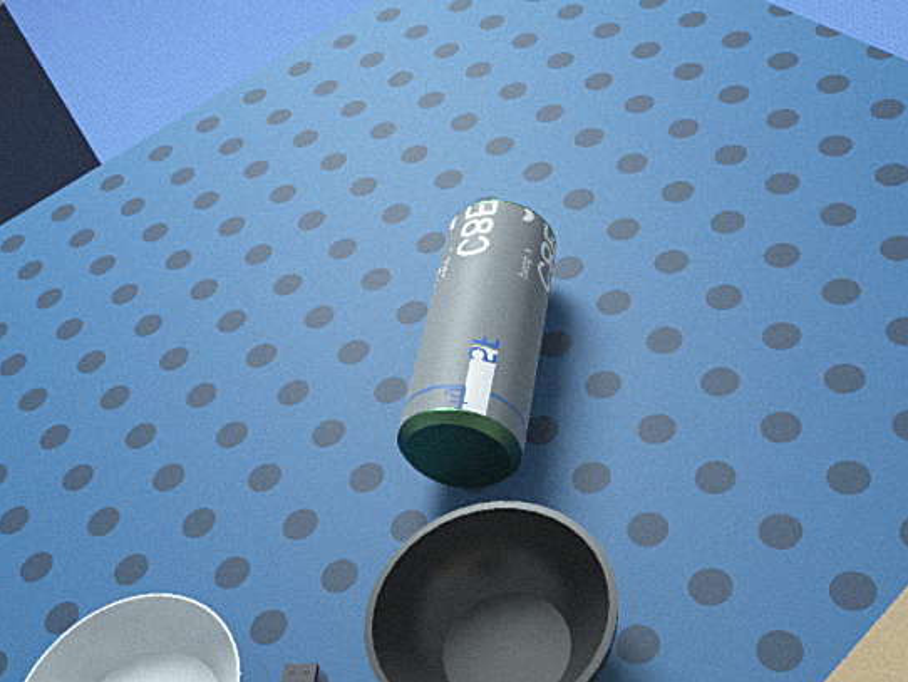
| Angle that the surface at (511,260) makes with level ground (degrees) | 35 |
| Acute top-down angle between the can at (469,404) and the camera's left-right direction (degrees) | 80 |
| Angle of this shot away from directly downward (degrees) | 46 |
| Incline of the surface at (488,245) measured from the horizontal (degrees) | 9 |
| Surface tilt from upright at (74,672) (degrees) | 39 |
